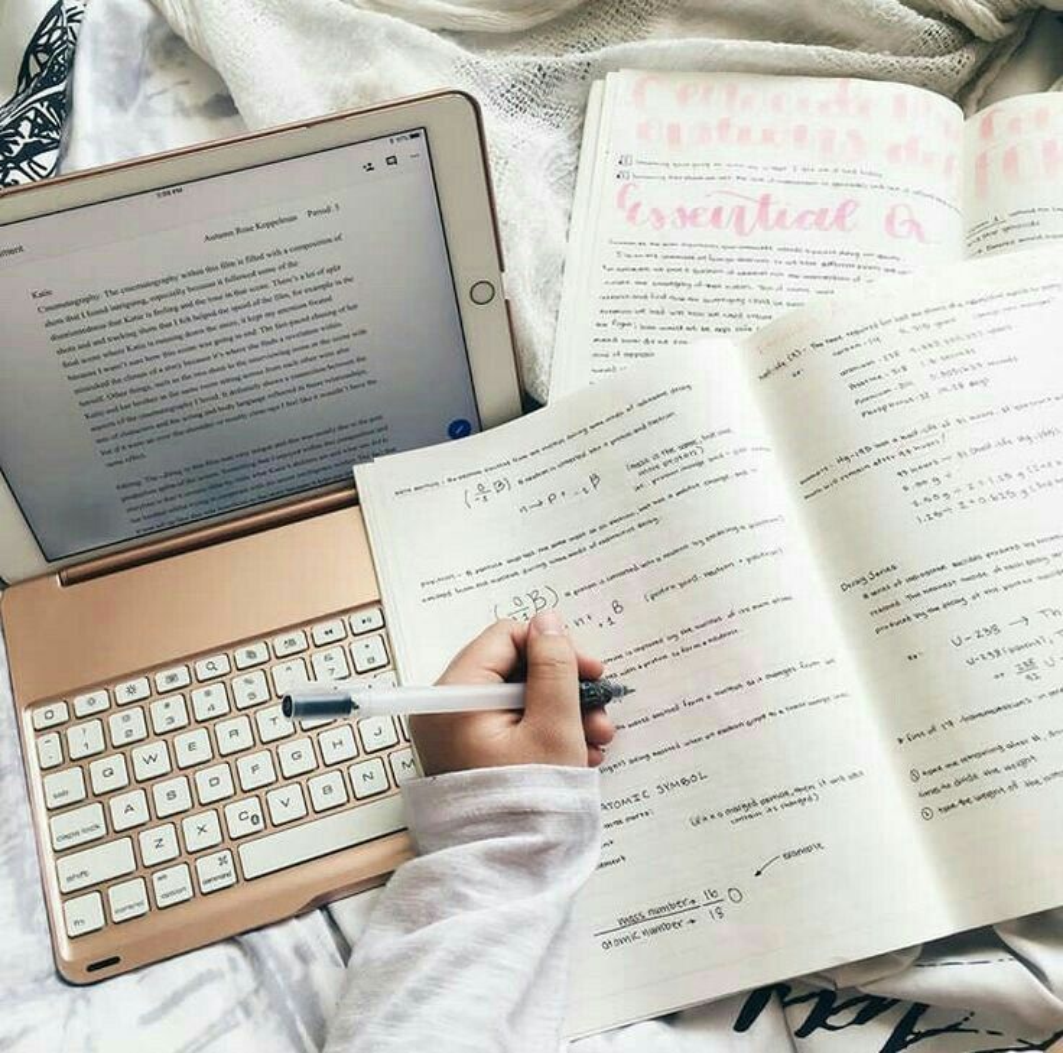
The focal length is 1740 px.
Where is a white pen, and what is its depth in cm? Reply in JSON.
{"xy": [422, 698], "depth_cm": 64.7}
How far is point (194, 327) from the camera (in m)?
0.688
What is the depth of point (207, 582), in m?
0.748
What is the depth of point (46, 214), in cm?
63.6
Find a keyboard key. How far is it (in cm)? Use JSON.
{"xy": [321, 837], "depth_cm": 69.2}
